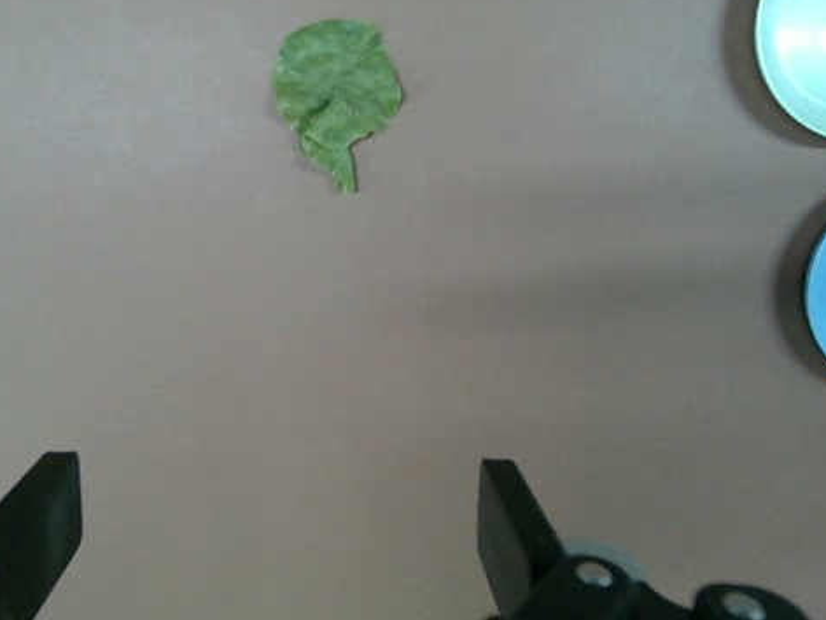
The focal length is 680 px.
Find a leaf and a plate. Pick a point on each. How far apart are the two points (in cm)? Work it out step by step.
Leaf: at (336, 83), depth: about 58.6 cm
Plate: at (818, 7), depth: about 56.2 cm
Offset in the image plane: about 40.6 cm
Depth offset = 58.6 - 56.2 = 2.4 cm
Straight-line distance = sqrt(offset in the image plane^2 + depth offset^2) = sqrt(40.6^2 + 2.4^2) = 40.7 cm
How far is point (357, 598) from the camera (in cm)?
66.0
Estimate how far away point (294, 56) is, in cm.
58.8
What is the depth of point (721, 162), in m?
0.59
